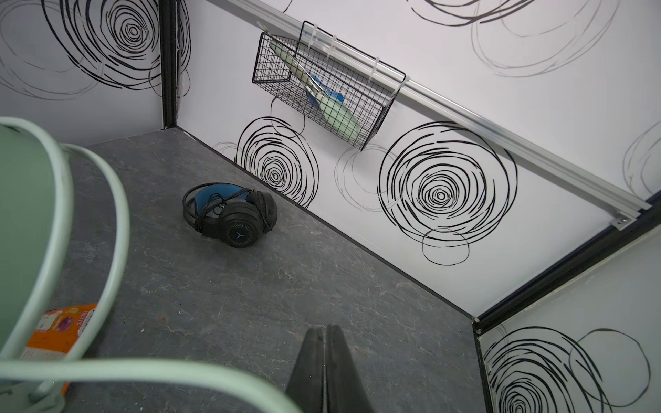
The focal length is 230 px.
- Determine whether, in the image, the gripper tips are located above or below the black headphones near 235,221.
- The gripper tips appear below the black headphones near 235,221 in the image.
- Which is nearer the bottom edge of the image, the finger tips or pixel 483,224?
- The finger tips are nearer the bottom of the image than pixel 483,224.
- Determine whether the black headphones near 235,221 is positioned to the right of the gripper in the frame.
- No
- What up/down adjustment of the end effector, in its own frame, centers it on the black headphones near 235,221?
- You'd move 0.161 m down.
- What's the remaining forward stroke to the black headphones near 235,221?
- Still 0.361 m.
